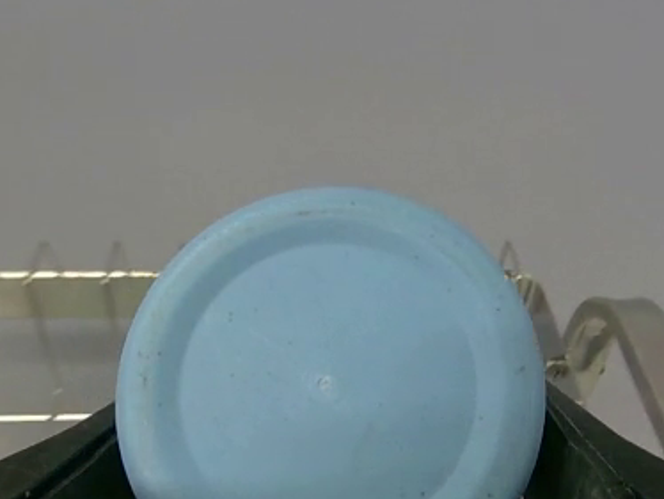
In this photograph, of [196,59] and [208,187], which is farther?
[208,187]

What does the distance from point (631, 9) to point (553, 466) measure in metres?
0.305

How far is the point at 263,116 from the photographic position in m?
0.365

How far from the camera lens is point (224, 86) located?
1.161ft

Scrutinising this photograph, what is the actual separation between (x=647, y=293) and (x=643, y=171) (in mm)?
110

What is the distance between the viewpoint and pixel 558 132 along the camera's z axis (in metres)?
0.383

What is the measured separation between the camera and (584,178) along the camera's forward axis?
40.4 cm

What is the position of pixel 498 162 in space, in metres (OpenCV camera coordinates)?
(0.094, -0.049, 0.393)

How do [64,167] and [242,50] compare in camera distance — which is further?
[64,167]

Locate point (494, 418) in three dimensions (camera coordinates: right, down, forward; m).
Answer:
(0.023, 0.024, 0.096)

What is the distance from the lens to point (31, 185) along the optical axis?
1.249 feet

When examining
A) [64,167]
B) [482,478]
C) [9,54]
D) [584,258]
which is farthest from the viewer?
[584,258]

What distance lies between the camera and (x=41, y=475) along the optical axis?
0.088 meters

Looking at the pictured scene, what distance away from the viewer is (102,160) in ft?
1.227

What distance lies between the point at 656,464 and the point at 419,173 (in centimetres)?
31.3

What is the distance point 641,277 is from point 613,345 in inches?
8.71

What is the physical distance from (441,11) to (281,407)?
281 mm

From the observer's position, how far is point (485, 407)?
0.317 feet

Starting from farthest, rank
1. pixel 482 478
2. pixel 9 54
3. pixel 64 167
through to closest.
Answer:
pixel 64 167, pixel 9 54, pixel 482 478

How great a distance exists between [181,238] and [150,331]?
0.313 metres

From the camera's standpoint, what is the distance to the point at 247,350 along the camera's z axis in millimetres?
100

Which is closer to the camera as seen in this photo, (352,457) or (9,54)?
(352,457)

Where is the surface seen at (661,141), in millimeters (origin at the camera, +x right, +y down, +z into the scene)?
(188, -62, 391)
